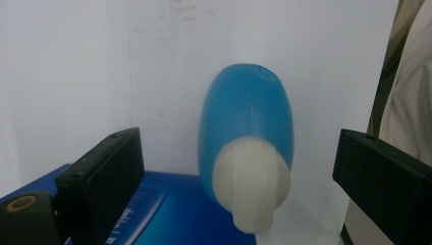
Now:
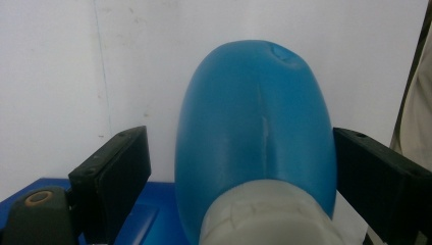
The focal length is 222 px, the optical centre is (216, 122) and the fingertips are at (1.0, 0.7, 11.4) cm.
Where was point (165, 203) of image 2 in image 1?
[173, 187]
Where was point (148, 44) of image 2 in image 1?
[168, 58]
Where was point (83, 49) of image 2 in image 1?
[115, 59]
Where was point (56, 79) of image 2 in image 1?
[91, 81]
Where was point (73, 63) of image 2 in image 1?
[107, 70]
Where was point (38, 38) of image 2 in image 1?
[81, 47]
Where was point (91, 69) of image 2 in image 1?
[120, 75]
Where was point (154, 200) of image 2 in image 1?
[163, 184]
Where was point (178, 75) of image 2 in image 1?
[191, 83]
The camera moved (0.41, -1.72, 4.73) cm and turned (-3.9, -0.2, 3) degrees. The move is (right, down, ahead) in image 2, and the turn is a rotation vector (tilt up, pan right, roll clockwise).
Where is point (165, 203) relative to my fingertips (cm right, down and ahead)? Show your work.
In image 1: (173, 187)
Lens distortion: small
With the camera's turn undone = (173, 187) rotated by (3.9, 0.2, -3) degrees = (178, 173)
Disparity in y = 173 - 203 = -30 px
Pixels from centre = 173 - 122 = 51 px
Depth = (focal length × move down - pixels from centre × move ahead) / disparity = (222 × (-1.72) - 51 × 4.73) / (-30) = (-381.84 - 241.23) / (-30) = -623.07 / (-30) = 20.8 cm
Right of the camera = (x - centre x) × depth / focal length = (165 - 216) × 20.8 / 222 = -4.8 cm
Down from the camera = (y - centre y) × depth / focal length = (203 - 122) × 20.8 / 222 = 7.6 cm
Offset = (right, down, depth) - fingertips = (-4.8, 7.6, 20.8) - (1.0, 0.7, 11.4) = (-5.8, 6.9, 9.4) cm
If I closed now, would that point be between the fingertips? no
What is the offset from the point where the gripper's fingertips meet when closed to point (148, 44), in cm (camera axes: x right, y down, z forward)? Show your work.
In image 1: (168, 58)
Lens distortion: small
With the camera's turn undone = (168, 58) rotated by (3.9, 0.2, -3) degrees = (164, 44)
Disparity in x = 164 - 148 = 16 px
Pixels from centre = 164 - 216 = -52 px
Depth = (focal length × move right - pixels from centre × move ahead) / disparity = (222 × 0.41 - (-52) × 4.73) / 16 = (91.02 - (-245.96)) / 16 = 336.98 / 16 = 21.1 cm
Right of the camera = (x - centre x) × depth / focal length = (148 - 216) × 21.1 / 222 = -6.5 cm
Down from the camera = (y - centre y) × depth / focal length = (44 - 122) × 21.1 / 222 = -7.4 cm
Offset = (right, down, depth) - fingertips = (-6.5, -7.4, 21.1) - (1.0, 0.7, 11.4) = (-7.5, -8.1, 9.7) cm
If I closed now, would that point be between the fingertips? no
